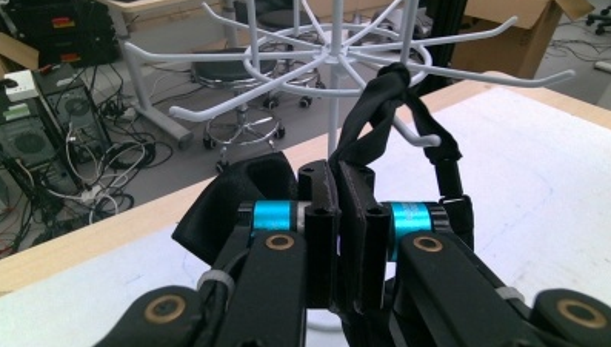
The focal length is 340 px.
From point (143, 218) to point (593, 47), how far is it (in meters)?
3.445

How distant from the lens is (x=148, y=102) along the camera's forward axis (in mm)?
1736

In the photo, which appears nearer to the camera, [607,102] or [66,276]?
[66,276]

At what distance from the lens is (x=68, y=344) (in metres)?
0.260

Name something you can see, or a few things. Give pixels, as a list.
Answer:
- strap (390, 97)
- black fabric (243, 193)

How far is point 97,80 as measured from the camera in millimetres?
2137

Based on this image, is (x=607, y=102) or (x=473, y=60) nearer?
(x=607, y=102)

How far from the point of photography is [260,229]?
0.084m

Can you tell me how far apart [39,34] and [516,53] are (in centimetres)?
287.5

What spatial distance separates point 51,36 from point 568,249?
2823 mm

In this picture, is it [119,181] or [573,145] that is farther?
[119,181]

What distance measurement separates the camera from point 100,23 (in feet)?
7.404

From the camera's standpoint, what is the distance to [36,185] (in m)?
1.199

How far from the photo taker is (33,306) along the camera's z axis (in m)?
0.284

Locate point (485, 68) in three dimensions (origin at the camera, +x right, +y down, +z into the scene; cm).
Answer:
(104.8, -60.9, 195.1)

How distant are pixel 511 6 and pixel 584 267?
182.0 cm

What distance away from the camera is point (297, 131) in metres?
1.680

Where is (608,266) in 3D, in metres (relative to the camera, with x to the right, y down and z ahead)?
(0.287, 0.088, 0.319)
